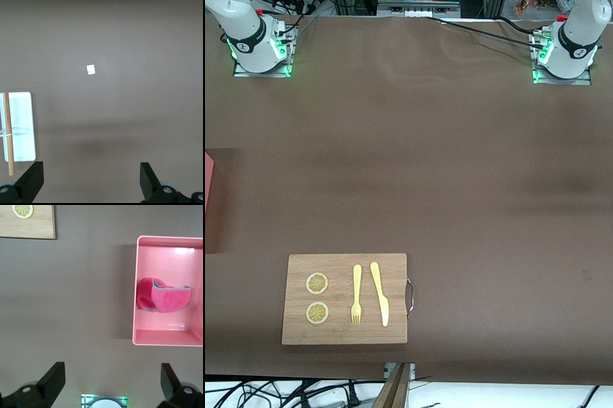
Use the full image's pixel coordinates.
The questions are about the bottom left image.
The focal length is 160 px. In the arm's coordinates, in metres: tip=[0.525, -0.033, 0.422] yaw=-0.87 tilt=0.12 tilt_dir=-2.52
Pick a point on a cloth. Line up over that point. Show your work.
Cloth: at (166, 298)
Going straight down, the gripper lands at: (122, 295)
Offset right in the image ≈ 0.137 m
Offset up in the image ≈ 0.005 m
Image right, in the arm's axes = (cos(yaw), sin(yaw)) = (cos(-0.87), sin(-0.87)) = (0.645, -0.764)
Image up, in the arm's axes = (-sin(yaw), cos(yaw)) = (0.764, 0.645)
Move = offset right × image right + offset up × image up = 0.137 × (0.645, -0.764) + 0.005 × (0.764, 0.645) = (0.092, -0.101) m
Goal = tip + move = (0.525, -0.033) + (0.092, -0.101) = (0.617, -0.134) m
Distance to move = √(0.092² + (-0.101)²) = 0.137 m
Lined up before moving (within 0.02 m)? 0.137 ≥ 0.02, so no
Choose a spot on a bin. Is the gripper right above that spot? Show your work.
Bin: at (171, 337)
Going straight down, the gripper lands at: (122, 295)
Offset right in the image ≈ 0.164 m
Offset up in the image ≈ -0.137 m
Image right, in the arm's axes = (cos(yaw), sin(yaw)) = (cos(-0.87), sin(-0.87)) = (0.645, -0.764)
Image up, in the arm's axes = (-sin(yaw), cos(yaw)) = (0.764, 0.645)
Move = offset right × image right + offset up × image up = 0.164 × (0.645, -0.764) + (-0.137) × (0.764, 0.645) = (0.001, -0.214) m
Goal = tip + move = (0.525, -0.033) + (0.001, -0.214) = (0.526, -0.247) m
Distance to move = √(0.001² + (-0.214)²) = 0.214 m
Lined up (within 0.02 m)? 0.214 ≥ 0.02, so no
